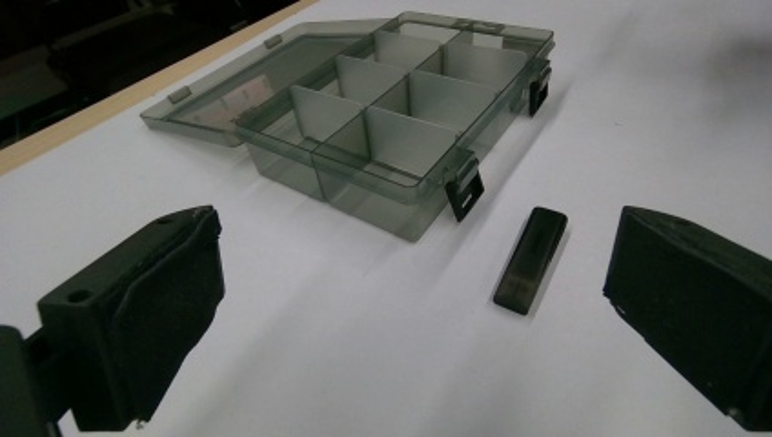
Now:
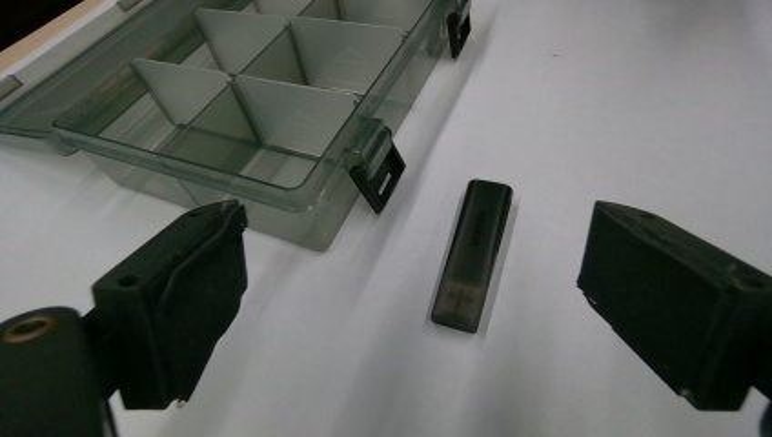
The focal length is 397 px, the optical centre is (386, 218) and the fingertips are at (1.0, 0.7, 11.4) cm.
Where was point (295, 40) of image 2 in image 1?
[409, 87]
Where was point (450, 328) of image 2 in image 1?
[507, 309]
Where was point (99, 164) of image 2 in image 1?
[251, 155]
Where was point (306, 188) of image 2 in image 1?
[418, 188]
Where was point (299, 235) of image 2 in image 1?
[397, 226]
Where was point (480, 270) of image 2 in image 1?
[535, 271]
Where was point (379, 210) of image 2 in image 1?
[460, 219]
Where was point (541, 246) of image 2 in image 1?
[586, 264]
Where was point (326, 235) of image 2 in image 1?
[419, 230]
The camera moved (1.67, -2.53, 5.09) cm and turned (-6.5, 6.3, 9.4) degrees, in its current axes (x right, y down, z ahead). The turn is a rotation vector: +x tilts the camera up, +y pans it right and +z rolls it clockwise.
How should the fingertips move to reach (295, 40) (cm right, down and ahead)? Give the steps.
In image 1: (409, 87)
Lens distortion: small
With the camera's turn undone = (409, 87) rotated by (6.5, -6.3, -9.4) degrees = (339, 36)
Disparity in x = 339 − 295 = 44 px
Pixels from centre = 339 − 386 = -47 px
Depth = (focal length × move right − pixels from centre × move ahead) ÷ disparity = (397 × 1.67 − (-47) × 5.09) ÷ 44 = (662.99 − (-239.23)) ÷ 44 = 902.22 ÷ 44 = 20.5 cm
Right of the camera = (x − centre x) × depth ÷ focal length = (295 − 386) × 20.5 ÷ 397 = -4.7 cm
Down from the camera = (y − centre y) × depth ÷ focal length = (40 − 218) × 20.5 ÷ 397 = -9.2 cm
From the fingertips = (right, down, depth) − fingertips = (-4.7, -9.2, 20.5) − (1.0, 0.7, 11.4) = (-5.7, -9.9, 9.1) cm
Between the fingers? no
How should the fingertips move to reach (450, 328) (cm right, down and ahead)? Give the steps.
In image 1: (507, 309)
Lens distortion: small
With the camera's turn undone = (507, 309) rotated by (6.5, -6.3, -9.4) degrees = (468, 244)
Disparity in y = 244 − 328 = -84 px
Pixels from centre = 244 − 218 = 26 px
Depth = (focal length × move down − pixels from centre × move ahead) ÷ disparity = (397 × (-2.53) − 26 × 5.09) ÷ (-84) = (-1004.41 − 132.34) ÷ (-84) = -1136.75 ÷ (-84) = 13.5 cm
Right of the camera = (x − centre x) × depth ÷ focal length = (450 − 386) × 13.5 ÷ 397 = 2.2 cm
Down from the camera = (y − centre y) × depth ÷ focal length = (328 − 218) × 13.5 ÷ 397 = 3.7 cm
From the fingertips = (right, down, depth) − fingertips = (2.2, 3.7, 13.5) − (1.0, 0.7, 11.4) = (1.2, 3.0, 2.1) cm
Between the fingers? no
